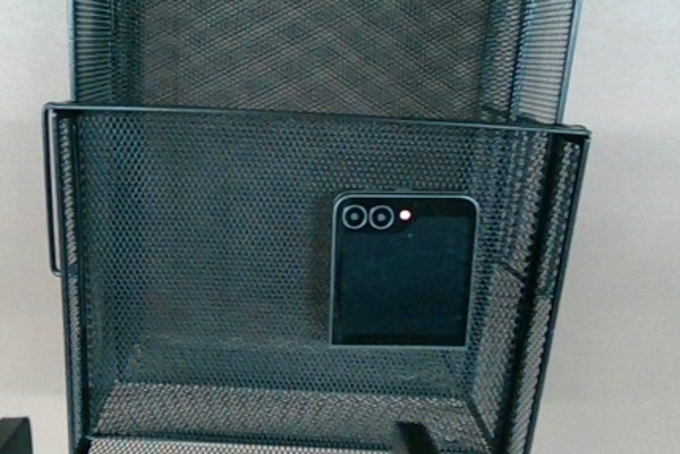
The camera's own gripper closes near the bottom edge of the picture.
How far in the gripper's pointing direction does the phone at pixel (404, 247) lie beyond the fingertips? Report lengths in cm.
14.3
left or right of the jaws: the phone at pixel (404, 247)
right
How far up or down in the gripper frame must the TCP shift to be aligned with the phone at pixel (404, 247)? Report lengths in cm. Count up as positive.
2.7
